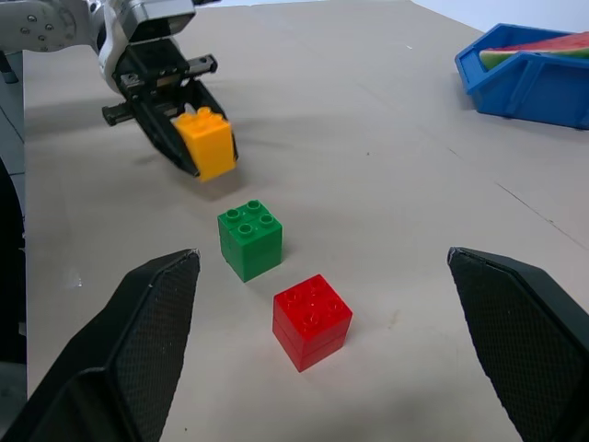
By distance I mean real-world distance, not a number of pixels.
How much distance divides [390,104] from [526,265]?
0.404 meters

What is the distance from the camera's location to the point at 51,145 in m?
0.335

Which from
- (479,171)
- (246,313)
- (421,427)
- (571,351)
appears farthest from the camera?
(479,171)

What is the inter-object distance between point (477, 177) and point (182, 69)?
0.280 metres

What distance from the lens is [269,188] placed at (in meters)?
0.309

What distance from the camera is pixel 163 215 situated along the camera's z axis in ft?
0.914

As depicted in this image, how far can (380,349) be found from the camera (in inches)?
8.25

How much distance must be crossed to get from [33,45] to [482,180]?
16.35 inches

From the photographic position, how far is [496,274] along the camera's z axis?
79 millimetres

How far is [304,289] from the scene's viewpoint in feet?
0.639

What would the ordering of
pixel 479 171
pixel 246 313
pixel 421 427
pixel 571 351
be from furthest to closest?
pixel 479 171
pixel 246 313
pixel 421 427
pixel 571 351

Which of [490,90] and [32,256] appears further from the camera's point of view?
[490,90]

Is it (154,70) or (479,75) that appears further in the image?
(479,75)

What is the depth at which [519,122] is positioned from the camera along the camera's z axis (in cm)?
43.8

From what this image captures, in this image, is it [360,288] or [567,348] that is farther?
[360,288]

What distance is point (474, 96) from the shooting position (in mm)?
450

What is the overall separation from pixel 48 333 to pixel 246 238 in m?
0.126

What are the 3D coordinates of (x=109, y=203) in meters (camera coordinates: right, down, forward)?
(-0.142, -0.013, 0.284)

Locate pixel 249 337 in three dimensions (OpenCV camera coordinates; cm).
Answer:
(-2.3, 6.8, 21.1)

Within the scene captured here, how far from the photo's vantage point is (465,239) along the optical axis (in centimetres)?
28.1

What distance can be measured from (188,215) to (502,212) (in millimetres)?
263

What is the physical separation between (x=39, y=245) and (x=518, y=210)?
381 mm

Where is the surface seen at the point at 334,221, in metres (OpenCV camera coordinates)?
(0.035, 0.001, 0.287)
